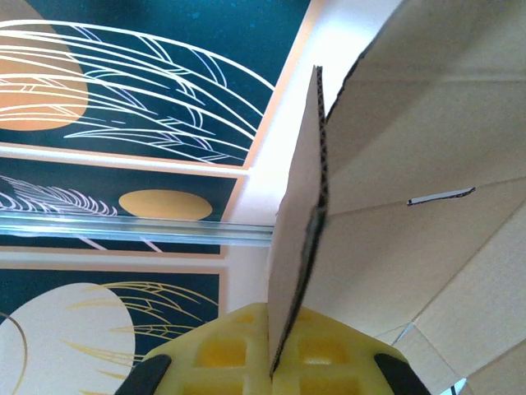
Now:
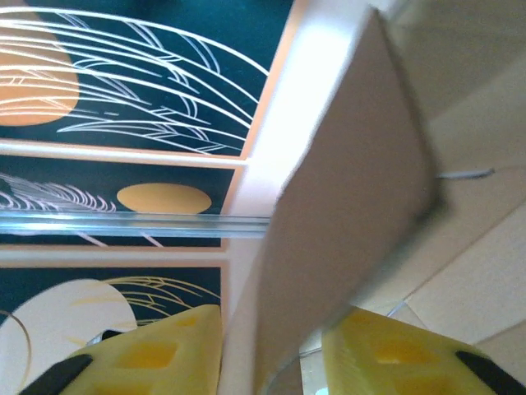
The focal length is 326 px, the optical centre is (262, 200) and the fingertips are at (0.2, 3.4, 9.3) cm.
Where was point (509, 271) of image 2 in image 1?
[508, 286]
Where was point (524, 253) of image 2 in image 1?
[519, 265]
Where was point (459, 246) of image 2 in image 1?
[459, 263]
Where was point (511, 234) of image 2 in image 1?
[505, 247]
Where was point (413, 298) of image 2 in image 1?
[421, 319]
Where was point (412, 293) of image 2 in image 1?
[419, 314]
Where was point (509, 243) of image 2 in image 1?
[504, 257]
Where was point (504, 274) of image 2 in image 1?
[503, 289]
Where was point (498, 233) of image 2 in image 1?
[493, 246]
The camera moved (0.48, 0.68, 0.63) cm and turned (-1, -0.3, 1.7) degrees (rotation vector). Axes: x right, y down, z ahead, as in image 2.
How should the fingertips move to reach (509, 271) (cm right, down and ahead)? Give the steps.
Match in image 1: (508, 286)
Lens distortion: small
Without the rotation = (508, 286) rotated by (1, 0.3, -1.7) degrees = (512, 273)
Parallax in x = 512 − 509 = 3 px, too small to triangulate
Depth by eye ≈ 19.7 cm
Right of the camera ≈ 15.1 cm
Down from the camera ≈ 4.3 cm
Offset = (right, down, depth) − fingertips = (15.1, 4.3, 19.7) − (0.2, 3.4, 9.3) = (14.9, 0.9, 10.4) cm
Is that point where the fingertips would close? no
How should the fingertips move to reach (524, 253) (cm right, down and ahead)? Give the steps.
Match in image 1: (519, 265)
Lens distortion: small
Without the rotation = (519, 265) rotated by (1, 0.3, -1.7) degrees = (523, 252)
Parallax in x = 523 − 524 = -1 px, too small to triangulate
Depth by eye ≈ 18.9 cm
Right of the camera ≈ 15.4 cm
Down from the camera ≈ 3.1 cm
Offset = (right, down, depth) − fingertips = (15.4, 3.1, 18.9) − (0.2, 3.4, 9.3) = (15.2, -0.3, 9.6) cm
Is that point where the fingertips would close? no
